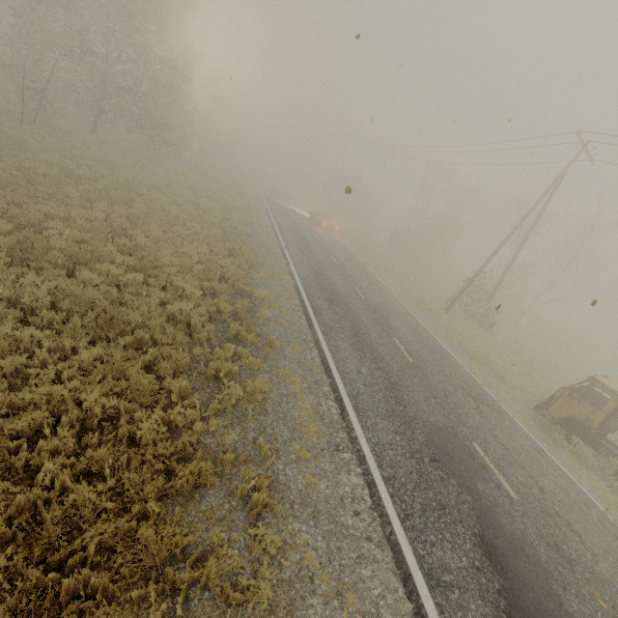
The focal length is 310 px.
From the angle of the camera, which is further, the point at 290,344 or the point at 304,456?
the point at 290,344

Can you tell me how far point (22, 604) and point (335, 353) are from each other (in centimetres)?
776

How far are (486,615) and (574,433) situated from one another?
9.68 metres

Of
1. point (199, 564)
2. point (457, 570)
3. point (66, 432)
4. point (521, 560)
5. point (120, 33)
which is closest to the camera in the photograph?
point (199, 564)

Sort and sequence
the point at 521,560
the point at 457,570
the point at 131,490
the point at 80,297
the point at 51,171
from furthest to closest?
the point at 51,171
the point at 80,297
the point at 521,560
the point at 457,570
the point at 131,490

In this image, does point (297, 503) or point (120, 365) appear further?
point (120, 365)

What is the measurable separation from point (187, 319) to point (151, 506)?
4.90 meters

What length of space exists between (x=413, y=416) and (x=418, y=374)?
2.60m

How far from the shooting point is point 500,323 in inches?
984

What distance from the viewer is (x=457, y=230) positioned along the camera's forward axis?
1357 inches

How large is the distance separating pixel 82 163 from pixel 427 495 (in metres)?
20.4

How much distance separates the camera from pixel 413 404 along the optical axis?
28.9ft

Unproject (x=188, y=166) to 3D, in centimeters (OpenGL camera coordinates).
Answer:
(-1075, 1274, -2764)

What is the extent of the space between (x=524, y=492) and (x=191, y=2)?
32892mm

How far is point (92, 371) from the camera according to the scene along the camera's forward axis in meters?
5.93

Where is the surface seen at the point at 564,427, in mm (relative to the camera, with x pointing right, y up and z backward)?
(9486, -4393, -11477)

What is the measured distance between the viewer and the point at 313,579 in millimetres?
4254

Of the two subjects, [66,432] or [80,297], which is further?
[80,297]

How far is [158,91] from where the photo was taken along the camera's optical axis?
22.5m

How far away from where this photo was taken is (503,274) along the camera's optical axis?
20.7 m

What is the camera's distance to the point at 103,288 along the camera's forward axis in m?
7.63

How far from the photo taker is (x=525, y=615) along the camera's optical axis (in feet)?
15.7
